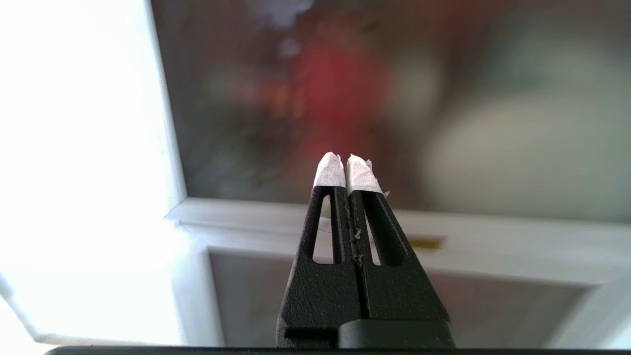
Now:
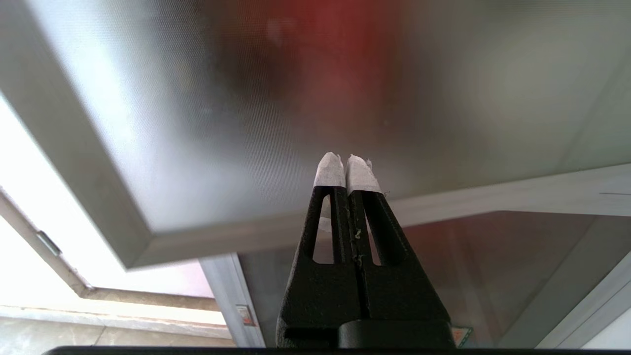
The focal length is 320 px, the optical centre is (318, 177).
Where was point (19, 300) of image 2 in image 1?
out of view
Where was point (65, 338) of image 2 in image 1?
out of view
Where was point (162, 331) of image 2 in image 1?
out of view
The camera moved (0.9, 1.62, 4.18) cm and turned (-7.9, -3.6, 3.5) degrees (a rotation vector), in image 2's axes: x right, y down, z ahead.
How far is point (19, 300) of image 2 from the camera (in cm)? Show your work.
Match in image 1: out of view, so can't triangulate
Depth by eye ≈ 112.3 cm
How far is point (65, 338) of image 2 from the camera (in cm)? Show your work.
Match in image 1: out of view, so can't triangulate
Depth by eye ≈ 113.2 cm
